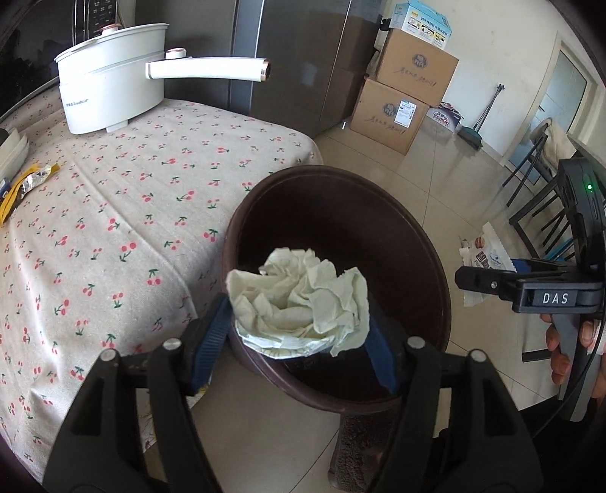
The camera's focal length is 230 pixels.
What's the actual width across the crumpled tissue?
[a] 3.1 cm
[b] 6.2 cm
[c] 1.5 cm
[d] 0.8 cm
[b]

